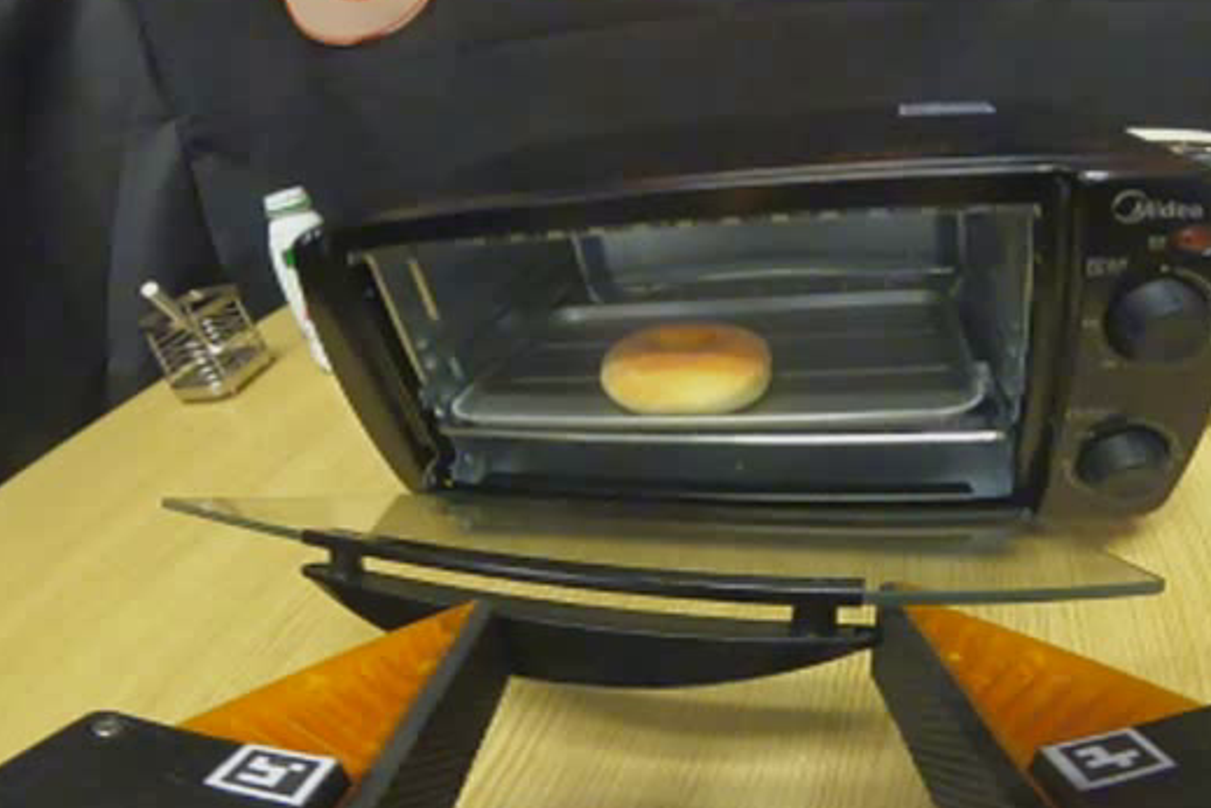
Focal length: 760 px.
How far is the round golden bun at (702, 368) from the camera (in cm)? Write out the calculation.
True span ~ 7.3 cm
Endpoints: (600, 368), (771, 368)
Apparent span = 771 - 600 = 171 px
Depth = focal length * true span / apparent span = 760 * 7.3 / 171 = 32.4 cm
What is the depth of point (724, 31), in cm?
83.7
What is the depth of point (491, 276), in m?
0.403
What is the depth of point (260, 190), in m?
1.131
